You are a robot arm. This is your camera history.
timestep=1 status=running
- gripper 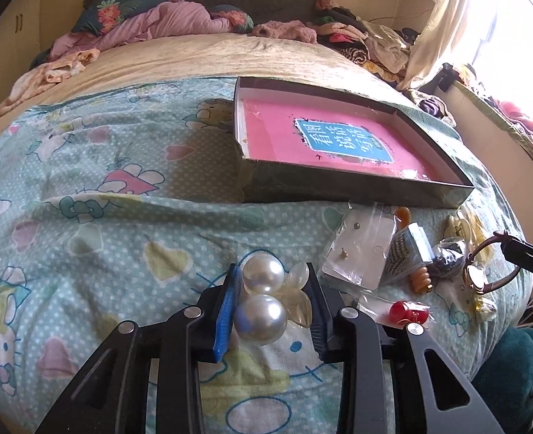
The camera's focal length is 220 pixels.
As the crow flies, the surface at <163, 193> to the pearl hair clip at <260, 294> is 4.6 inches.
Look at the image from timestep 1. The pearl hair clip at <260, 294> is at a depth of 3.9 inches.
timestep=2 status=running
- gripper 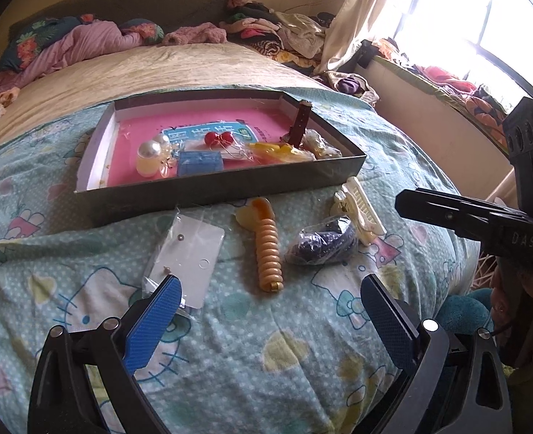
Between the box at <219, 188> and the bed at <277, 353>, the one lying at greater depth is the box.
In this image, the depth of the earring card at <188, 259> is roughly 5.6 inches.
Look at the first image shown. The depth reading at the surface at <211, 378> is 3.8 inches.
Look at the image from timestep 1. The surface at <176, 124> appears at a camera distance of 9.0 inches.
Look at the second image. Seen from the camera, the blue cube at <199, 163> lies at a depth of 7.3 inches.
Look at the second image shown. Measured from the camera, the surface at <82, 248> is 5.0 inches away.
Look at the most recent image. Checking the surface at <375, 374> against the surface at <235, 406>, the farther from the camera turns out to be the surface at <375, 374>.
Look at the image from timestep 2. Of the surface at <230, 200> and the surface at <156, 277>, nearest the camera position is the surface at <156, 277>.
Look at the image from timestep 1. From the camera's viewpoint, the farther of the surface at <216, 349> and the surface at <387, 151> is the surface at <387, 151>.
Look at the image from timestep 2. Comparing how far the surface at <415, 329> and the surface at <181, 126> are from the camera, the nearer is the surface at <415, 329>.
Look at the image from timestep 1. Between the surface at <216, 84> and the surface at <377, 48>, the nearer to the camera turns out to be the surface at <216, 84>.
